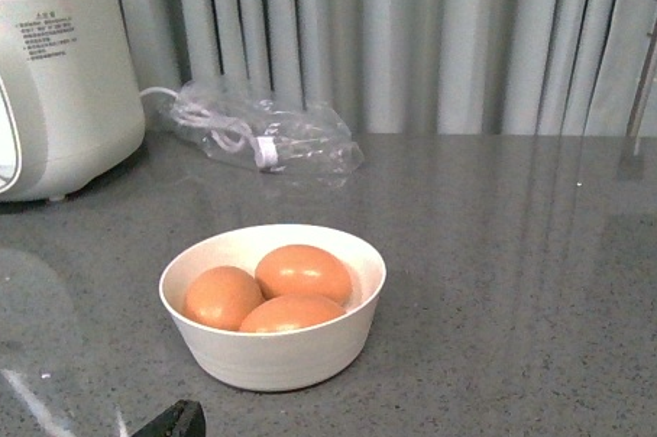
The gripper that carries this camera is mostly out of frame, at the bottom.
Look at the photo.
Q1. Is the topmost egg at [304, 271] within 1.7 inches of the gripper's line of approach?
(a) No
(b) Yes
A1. (a) No

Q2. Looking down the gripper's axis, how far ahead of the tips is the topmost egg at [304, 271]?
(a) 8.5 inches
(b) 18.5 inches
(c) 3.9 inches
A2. (a) 8.5 inches

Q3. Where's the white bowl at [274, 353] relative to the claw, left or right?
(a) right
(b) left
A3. (b) left

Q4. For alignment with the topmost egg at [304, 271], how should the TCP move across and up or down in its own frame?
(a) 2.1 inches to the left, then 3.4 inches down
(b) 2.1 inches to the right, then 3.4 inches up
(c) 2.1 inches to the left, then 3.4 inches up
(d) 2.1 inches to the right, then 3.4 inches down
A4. (a) 2.1 inches to the left, then 3.4 inches down

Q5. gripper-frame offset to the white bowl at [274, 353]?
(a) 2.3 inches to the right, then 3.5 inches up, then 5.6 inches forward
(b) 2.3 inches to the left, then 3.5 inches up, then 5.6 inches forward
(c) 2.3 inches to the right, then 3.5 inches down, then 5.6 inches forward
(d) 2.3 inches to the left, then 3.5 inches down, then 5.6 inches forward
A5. (d) 2.3 inches to the left, then 3.5 inches down, then 5.6 inches forward

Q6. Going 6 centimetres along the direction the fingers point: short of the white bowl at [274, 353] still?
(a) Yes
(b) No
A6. (a) Yes

